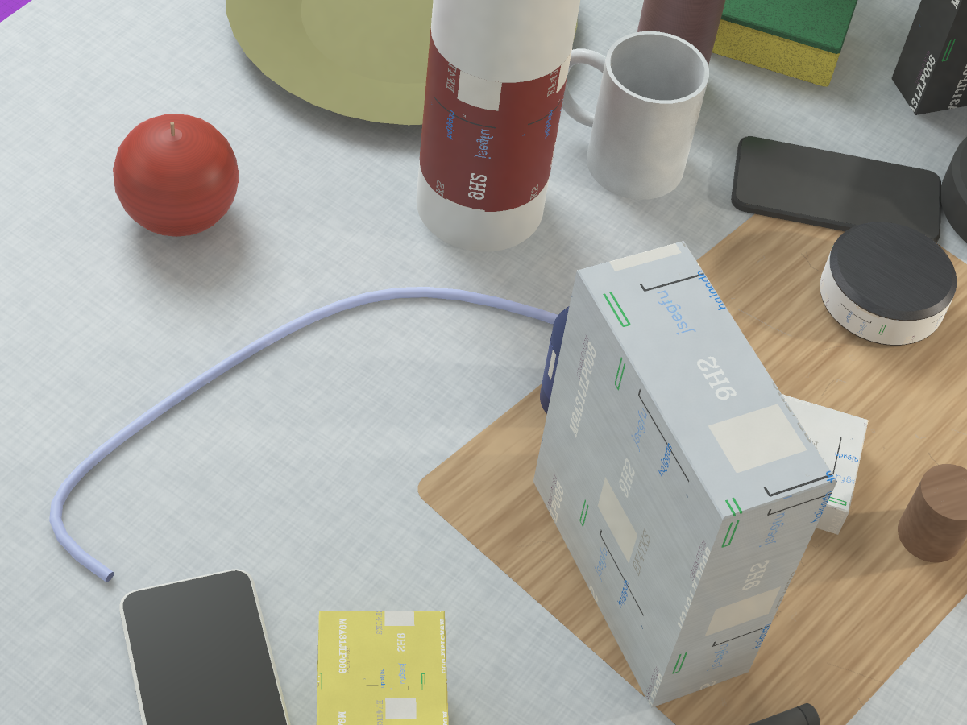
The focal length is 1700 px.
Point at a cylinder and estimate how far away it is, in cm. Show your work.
Pixel: (936, 515)
Endpoints: (932, 467), (932, 561)
Size in pixels = 561 - 467 = 94 px
Actual size ≈ 5.9 cm
Distance from the camera = focal length * actual size / size in pixels = 1700 * 5.9 / 94 = 106.7 cm
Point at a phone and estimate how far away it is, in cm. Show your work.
Pixel: (832, 188)
Endpoints: (734, 171), (941, 211)
Size in pixels = sqrt((941 - 734)^2 + (211 - 171)^2) = 211 px
Actual size ≈ 14.7 cm
Distance from the camera = focal length * actual size / size in pixels = 1700 * 14.7 / 211 = 118.4 cm
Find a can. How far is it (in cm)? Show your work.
Pixel: (887, 283)
Endpoints: (828, 259), (947, 307)
Size in pixels = sqrt((947 - 828)^2 + (307 - 259)^2) = 128 px
Actual size ≈ 8.3 cm
Distance from the camera = focal length * actual size / size in pixels = 1700 * 8.3 / 128 = 110.2 cm
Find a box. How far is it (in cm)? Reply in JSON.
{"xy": [675, 471], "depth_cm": 82.5}
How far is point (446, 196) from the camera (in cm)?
111.0
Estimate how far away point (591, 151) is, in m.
1.183
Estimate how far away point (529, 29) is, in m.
0.987
